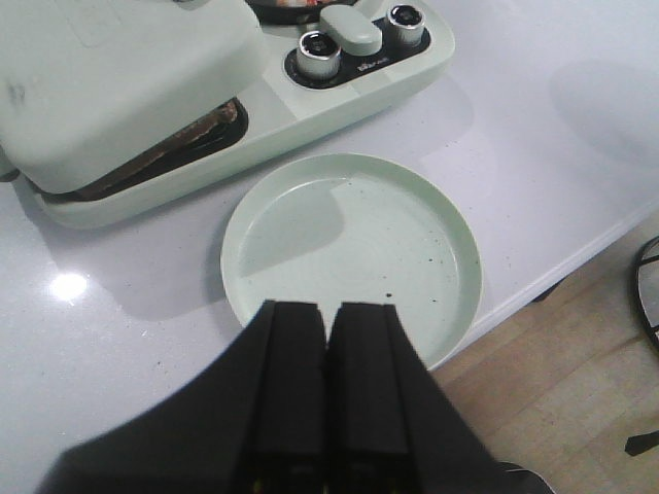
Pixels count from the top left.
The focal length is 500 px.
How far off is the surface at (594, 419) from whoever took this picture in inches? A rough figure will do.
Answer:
Close to 45 inches.
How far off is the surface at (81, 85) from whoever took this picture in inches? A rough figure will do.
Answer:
Close to 11 inches.
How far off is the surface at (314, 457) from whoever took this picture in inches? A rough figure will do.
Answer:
Close to 3 inches.
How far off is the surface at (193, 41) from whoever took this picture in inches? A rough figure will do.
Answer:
Close to 12 inches.
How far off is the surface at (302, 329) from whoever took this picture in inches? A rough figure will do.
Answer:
Close to 4 inches.
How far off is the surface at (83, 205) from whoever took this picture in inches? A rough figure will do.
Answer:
Close to 12 inches.
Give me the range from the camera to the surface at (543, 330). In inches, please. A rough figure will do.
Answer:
Somewhere near 49 inches.
